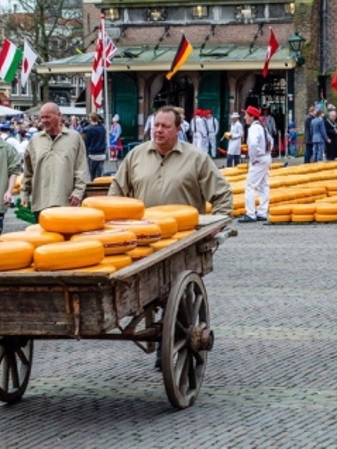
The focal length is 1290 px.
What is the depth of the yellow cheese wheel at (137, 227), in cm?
810.2
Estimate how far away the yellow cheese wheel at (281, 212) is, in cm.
2214.8
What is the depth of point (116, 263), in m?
7.598
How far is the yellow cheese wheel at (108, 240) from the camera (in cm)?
773.4
